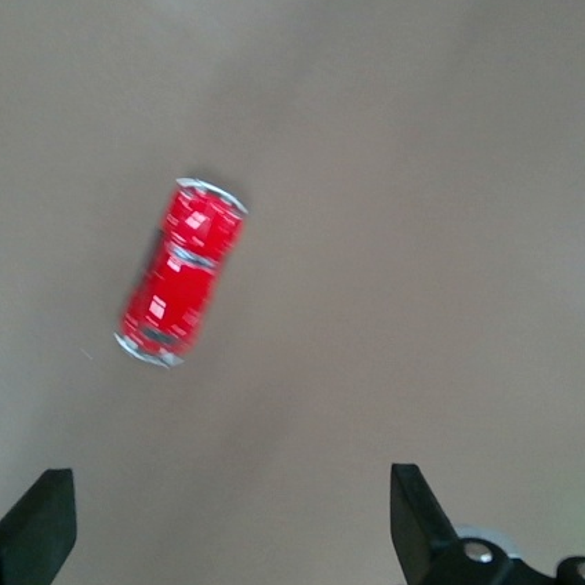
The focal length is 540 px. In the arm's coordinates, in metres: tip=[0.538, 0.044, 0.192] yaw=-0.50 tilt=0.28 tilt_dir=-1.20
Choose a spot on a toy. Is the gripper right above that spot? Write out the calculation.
Toy: pixel (180, 273)
Where the gripper would land: (191, 305)
Error right in the image ≈ -0.006 m
Error up in the image ≈ 0.021 m
Image right, in the arm's axes = (cos(yaw), sin(yaw)) = (cos(-0.50), sin(-0.50)) = (0.878, -0.479)
Image up, in the arm's axes = (-sin(yaw), cos(yaw)) = (0.479, 0.878)
Move = error right * image right + error up * image up = -0.006 * (0.878, -0.479) + 0.021 * (0.479, 0.878) = (0.005, 0.021) m
Goal = tip + move = (0.538, 0.044) + (0.005, 0.021) = (0.543, 0.065) m
Length of the move = sqrt(0.005^2 + 0.021^2) = 0.022 m
Lined up (within 0.02 m)? 0.022 >= 0.02, so no
